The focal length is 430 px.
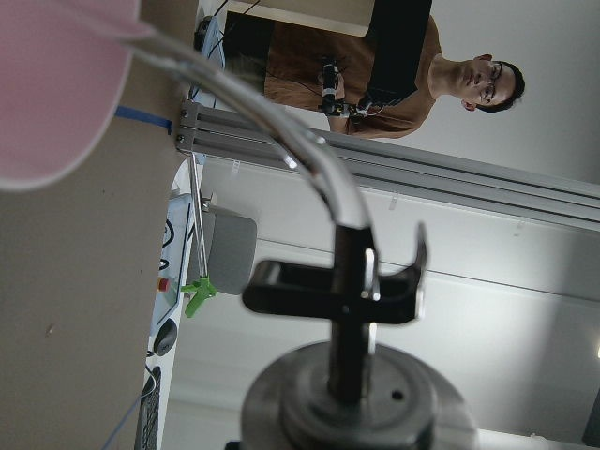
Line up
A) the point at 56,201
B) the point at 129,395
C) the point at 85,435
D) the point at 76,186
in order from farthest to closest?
the point at 129,395, the point at 85,435, the point at 76,186, the point at 56,201

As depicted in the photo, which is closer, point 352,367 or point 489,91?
point 352,367

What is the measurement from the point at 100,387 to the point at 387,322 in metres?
0.415

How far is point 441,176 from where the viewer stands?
22.76 inches

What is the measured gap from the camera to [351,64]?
1529 mm

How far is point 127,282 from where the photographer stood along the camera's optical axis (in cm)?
49.9

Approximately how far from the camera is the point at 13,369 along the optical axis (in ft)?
0.982

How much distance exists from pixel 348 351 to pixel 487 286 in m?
2.713

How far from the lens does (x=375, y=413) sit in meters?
0.173

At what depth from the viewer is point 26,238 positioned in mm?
287

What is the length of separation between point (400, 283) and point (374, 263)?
0.064 ft

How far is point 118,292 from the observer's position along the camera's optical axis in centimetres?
47.7

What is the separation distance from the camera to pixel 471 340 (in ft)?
8.778

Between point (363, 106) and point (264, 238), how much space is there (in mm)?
1431

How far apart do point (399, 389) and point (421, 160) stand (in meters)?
0.434

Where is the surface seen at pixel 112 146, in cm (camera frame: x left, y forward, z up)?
(17.1, 39.3, 7.0)

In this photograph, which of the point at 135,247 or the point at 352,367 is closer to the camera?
the point at 352,367

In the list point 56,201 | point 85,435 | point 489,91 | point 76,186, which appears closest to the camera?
point 56,201

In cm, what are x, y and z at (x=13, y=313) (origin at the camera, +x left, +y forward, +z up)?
(19.2, 28.8, -6.0)

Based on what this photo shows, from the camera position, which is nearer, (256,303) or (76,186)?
(256,303)

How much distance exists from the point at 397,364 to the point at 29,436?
1.020 ft

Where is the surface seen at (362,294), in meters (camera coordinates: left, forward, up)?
(-0.025, 0.179, -0.029)

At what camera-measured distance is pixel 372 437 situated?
164 mm
